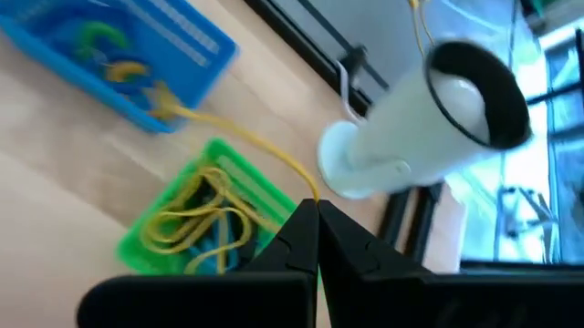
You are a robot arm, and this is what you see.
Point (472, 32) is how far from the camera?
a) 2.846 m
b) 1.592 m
a
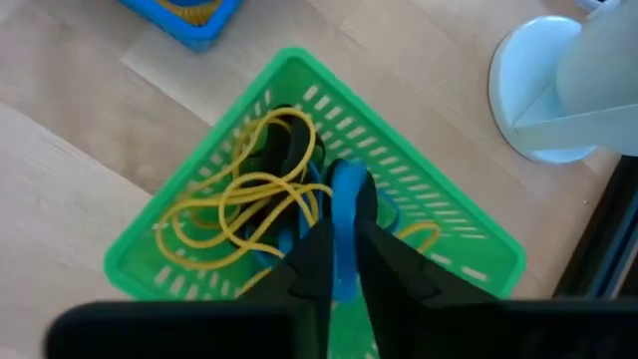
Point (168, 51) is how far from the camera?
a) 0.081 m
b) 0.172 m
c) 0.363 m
b
